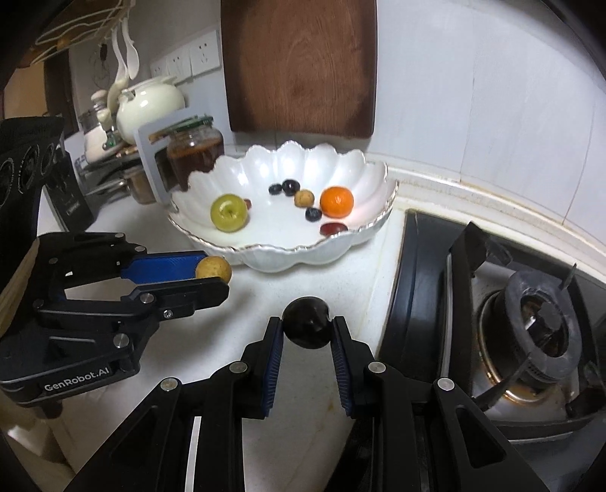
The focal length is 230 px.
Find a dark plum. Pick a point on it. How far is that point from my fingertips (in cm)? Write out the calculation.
Where the fingertips would meet: pixel (308, 325), depth ≈ 12.9 cm
Dark plum: pixel (308, 327), depth ≈ 11.5 cm
Forward = object depth - fingertip depth = 11.5 - 12.9 = -1.4 cm
Right of the fingertips ≈ 0.0 cm
Down from the fingertips ≈ -0.3 cm
Straight-line distance = sqrt(forward^2 + right^2 + down^2) = sqrt((-1.4)^2 + 0.0^2 + (-0.3)^2) = 1.4 cm
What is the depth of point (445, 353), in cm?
15.5
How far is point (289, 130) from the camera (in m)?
0.346
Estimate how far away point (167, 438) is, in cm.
4.2
